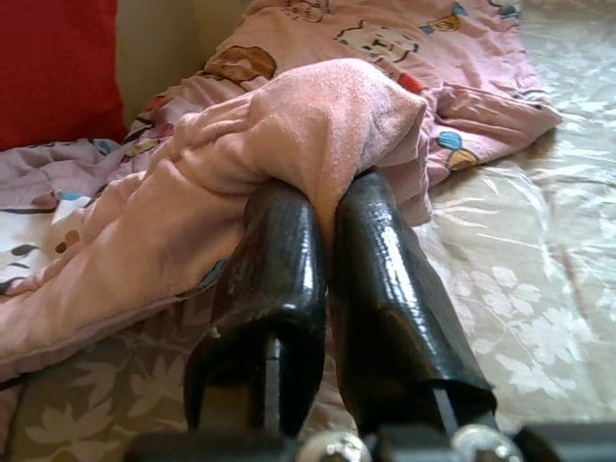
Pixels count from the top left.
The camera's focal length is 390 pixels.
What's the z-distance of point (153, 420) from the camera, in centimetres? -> around 32.6cm
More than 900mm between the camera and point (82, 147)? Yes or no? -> no
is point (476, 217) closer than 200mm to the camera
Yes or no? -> no
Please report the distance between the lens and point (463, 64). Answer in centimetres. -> around 77.6cm
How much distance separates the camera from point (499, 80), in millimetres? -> around 730mm
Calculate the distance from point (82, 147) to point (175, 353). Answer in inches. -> around 16.8in
